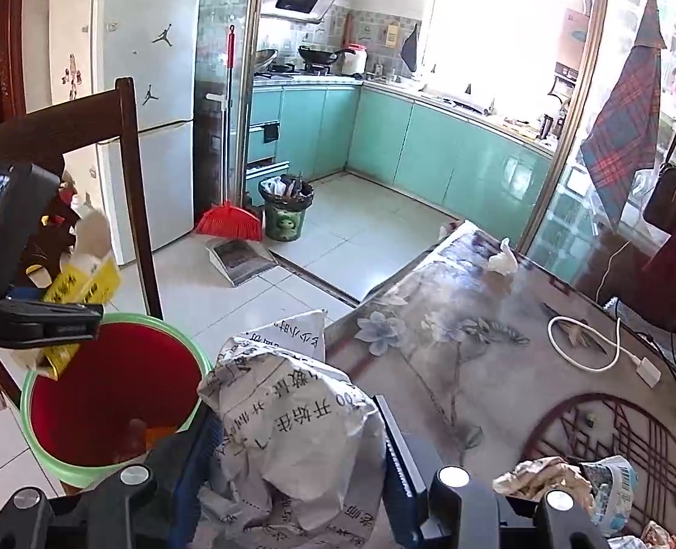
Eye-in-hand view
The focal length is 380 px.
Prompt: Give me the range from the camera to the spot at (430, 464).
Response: 80 millimetres

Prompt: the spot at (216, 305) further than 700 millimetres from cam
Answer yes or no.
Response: yes

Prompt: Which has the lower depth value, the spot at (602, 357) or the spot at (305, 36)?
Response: the spot at (602, 357)

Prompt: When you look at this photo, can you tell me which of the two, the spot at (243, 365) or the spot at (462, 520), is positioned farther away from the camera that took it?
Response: the spot at (243, 365)

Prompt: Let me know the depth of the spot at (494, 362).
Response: 398 millimetres

